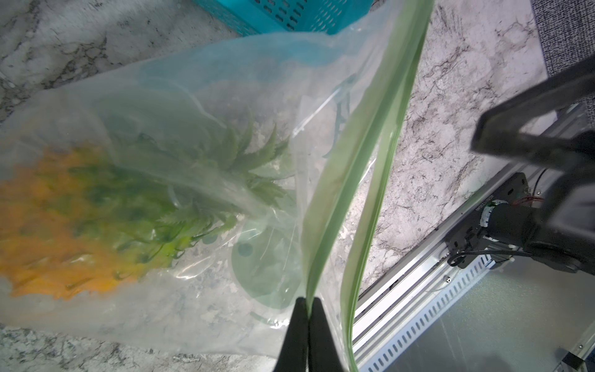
Relative to the camera, point (402, 142) is deeper than point (180, 291) by 6.5 cm.
Going straight from point (162, 351) to point (464, 143) covers 51.7 cm.
The image puts point (162, 351) at a depth of 25.6 cm.
Of point (377, 304) and point (185, 32), the one farther from the camera is point (377, 304).
The distance between the camera and point (503, 82) comes out to 35.1 cm.
Point (464, 143) is at a depth of 34.2 cm.
